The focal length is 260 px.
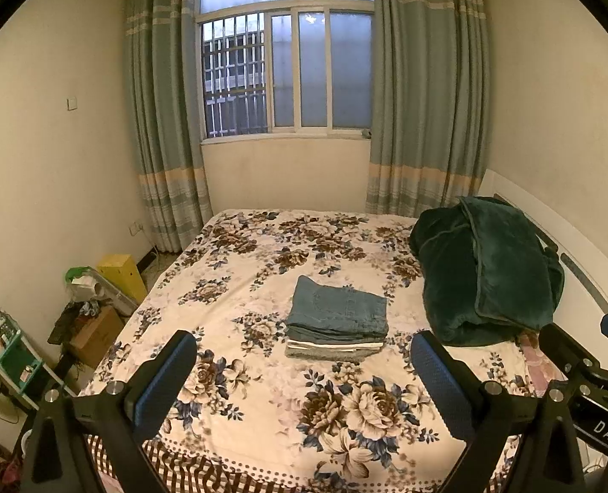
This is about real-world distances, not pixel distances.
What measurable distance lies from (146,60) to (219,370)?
6.856ft

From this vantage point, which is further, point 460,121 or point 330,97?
point 330,97

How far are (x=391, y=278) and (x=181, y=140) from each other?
169.3 cm

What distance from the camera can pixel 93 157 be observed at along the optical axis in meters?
1.306

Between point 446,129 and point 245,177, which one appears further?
point 245,177

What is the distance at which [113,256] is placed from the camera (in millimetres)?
1498

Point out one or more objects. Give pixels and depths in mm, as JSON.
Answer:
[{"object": "bed", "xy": [257, 392], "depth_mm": 668}]

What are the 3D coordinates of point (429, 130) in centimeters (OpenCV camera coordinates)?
(85.2, -79.6, 147.9)

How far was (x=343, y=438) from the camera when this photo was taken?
21.54 inches

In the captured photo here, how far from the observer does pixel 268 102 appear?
1717mm

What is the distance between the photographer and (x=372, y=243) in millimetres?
1365

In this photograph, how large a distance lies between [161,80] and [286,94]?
38.05 inches

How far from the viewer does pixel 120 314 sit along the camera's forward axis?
1365 millimetres

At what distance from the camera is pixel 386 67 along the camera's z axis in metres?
1.281

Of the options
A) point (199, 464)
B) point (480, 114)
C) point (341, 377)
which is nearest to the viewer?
point (199, 464)

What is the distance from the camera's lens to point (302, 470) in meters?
0.464

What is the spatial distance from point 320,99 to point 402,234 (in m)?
1.123

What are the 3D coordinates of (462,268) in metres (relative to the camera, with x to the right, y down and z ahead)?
(0.587, 0.077, 0.824)
